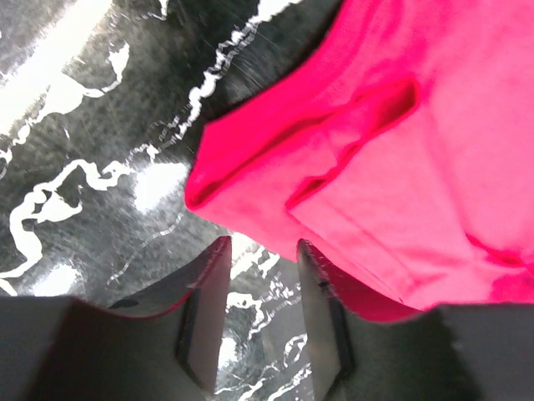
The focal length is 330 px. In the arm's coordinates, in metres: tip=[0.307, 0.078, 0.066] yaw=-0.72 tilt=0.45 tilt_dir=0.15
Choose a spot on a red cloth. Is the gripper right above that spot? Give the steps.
Red cloth: at (388, 154)
Where the gripper would land: (241, 198)
Error right in the picture ~ 0.092 m
Error up in the picture ~ 0.018 m
Picture right, in the arm's axes = (cos(yaw), sin(yaw)) = (cos(-0.72), sin(-0.72)) = (0.752, -0.659)
Picture up, in the arm's axes = (-sin(yaw), cos(yaw)) = (0.659, 0.752)
Move = error right * picture right + error up * picture up = 0.092 * (0.752, -0.659) + 0.018 * (0.659, 0.752) = (0.081, -0.047) m
Goal = tip + move = (0.307, 0.078) + (0.081, -0.047) = (0.388, 0.031) m
Distance to move = sqrt(0.081**2 + (-0.047)**2) = 0.094 m
Lined up (within 0.02 m)? 0.094 >= 0.02, so no
